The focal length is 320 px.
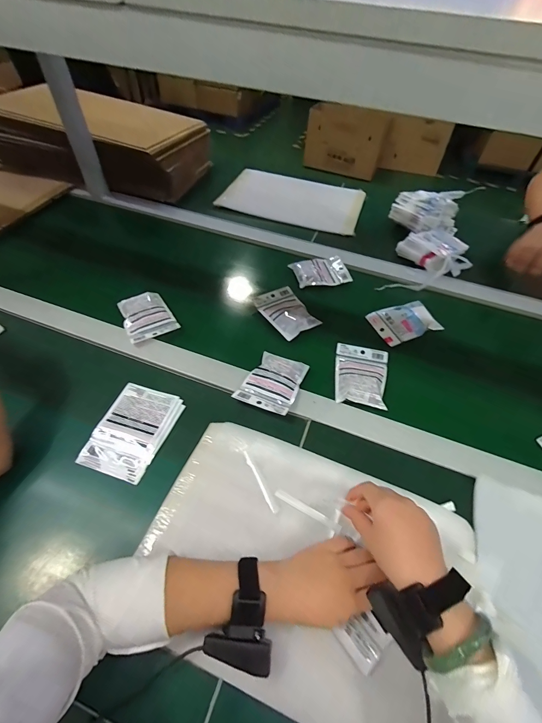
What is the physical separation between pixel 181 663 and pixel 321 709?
0.15m

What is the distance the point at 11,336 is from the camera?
0.59 metres

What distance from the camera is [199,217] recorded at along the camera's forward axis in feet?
3.37

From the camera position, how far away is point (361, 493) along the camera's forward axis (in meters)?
0.40

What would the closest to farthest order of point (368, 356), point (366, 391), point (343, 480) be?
point (343, 480)
point (366, 391)
point (368, 356)

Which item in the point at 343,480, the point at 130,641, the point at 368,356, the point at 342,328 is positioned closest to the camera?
the point at 130,641

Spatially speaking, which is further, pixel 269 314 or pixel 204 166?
pixel 204 166

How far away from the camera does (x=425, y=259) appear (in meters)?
0.78

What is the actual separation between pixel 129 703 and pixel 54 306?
753 mm

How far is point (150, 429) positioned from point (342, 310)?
52.6 cm

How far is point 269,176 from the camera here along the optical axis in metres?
1.06

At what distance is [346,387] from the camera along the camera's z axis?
0.57 m

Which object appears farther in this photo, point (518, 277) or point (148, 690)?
point (518, 277)

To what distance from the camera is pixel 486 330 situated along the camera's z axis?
72.8 centimetres

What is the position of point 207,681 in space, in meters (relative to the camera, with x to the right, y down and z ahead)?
(-0.068, 0.342, 0.344)

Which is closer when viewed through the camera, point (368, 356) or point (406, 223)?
point (368, 356)

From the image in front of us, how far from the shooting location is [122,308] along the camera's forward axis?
25.93 inches

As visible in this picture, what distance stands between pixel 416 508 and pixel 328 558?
11.5cm

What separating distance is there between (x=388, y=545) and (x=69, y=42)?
3.348ft

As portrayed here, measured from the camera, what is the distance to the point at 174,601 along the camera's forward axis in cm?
35.0

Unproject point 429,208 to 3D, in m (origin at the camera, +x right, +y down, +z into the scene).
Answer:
(0.410, -0.394, 0.832)

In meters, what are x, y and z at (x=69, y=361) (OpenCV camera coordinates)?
(-0.348, 0.001, 0.557)

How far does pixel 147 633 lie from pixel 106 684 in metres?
0.07
